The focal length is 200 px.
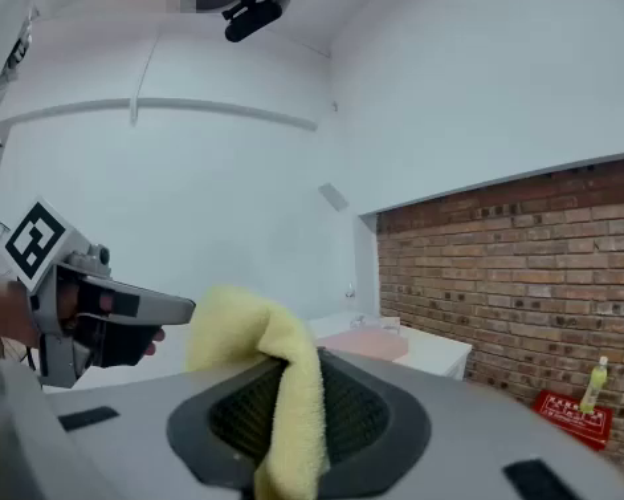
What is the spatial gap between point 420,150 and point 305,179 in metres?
0.749

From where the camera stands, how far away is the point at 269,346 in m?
0.093

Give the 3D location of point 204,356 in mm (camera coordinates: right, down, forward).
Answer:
(-63, 63, 101)

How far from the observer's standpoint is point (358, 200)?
132.2 cm

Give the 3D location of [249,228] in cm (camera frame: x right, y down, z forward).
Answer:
(-36.8, -12.7, 115.1)

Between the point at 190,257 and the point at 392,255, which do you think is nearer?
the point at 190,257

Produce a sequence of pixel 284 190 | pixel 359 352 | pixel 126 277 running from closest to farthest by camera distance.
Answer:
pixel 359 352 < pixel 126 277 < pixel 284 190

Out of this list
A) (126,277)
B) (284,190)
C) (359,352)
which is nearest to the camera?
(359,352)

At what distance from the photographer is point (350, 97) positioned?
1.278 m

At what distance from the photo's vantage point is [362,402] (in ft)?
0.213

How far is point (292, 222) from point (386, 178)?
635mm

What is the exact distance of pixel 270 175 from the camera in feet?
4.040

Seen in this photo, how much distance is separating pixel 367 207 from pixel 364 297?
610mm

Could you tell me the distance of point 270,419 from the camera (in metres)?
0.084

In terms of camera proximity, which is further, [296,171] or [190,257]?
[296,171]

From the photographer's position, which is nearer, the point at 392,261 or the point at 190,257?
the point at 190,257

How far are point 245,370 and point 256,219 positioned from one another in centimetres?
116.2

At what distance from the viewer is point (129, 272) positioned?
817 mm

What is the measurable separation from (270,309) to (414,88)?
1.292 meters

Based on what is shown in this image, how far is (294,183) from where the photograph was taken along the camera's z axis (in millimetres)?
1312

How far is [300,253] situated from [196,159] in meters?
0.860

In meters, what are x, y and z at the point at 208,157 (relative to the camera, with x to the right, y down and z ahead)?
(-0.607, -0.556, 1.046)

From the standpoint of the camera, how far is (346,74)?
1280 mm
